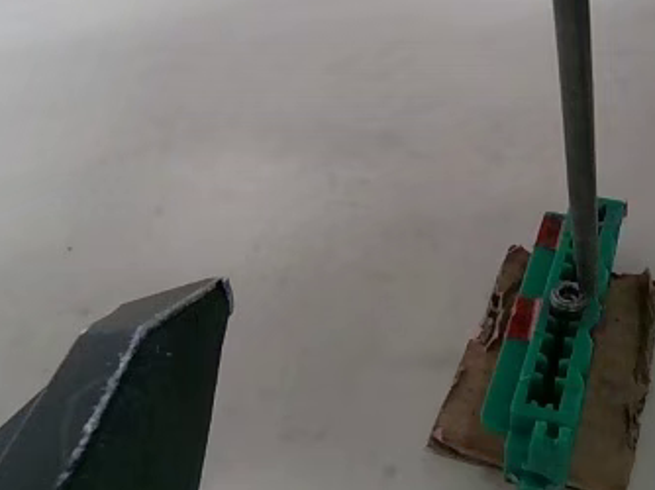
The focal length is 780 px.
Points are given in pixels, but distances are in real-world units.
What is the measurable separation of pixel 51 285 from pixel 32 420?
0.082m

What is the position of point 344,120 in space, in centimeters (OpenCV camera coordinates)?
(0.4, -2.7, 16.9)

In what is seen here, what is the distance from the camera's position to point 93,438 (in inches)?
2.60

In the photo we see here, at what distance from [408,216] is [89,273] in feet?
0.193

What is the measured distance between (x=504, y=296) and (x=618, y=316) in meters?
0.018

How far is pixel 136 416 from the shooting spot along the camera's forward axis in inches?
2.86

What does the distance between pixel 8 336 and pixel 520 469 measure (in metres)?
0.090

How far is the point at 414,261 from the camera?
0.440ft

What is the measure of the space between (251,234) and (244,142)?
30mm

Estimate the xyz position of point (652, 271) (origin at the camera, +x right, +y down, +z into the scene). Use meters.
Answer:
(0.054, 0.004, 0.123)

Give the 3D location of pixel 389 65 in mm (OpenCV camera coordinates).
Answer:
(15, -42, 182)

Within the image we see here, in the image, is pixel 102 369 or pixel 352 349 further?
pixel 352 349

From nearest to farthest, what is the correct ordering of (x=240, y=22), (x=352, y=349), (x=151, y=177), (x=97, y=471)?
(x=97, y=471) → (x=352, y=349) → (x=151, y=177) → (x=240, y=22)

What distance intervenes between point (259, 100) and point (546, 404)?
0.353ft

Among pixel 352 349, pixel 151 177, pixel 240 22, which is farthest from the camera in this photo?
pixel 240 22

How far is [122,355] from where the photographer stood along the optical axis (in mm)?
75

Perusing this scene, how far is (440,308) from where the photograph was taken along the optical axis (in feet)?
0.413

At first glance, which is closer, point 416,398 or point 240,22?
point 416,398

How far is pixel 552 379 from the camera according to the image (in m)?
0.099

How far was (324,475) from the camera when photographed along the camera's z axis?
0.108m

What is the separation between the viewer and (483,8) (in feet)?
0.639

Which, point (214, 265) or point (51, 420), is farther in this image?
point (214, 265)

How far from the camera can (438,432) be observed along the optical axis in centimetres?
10.8
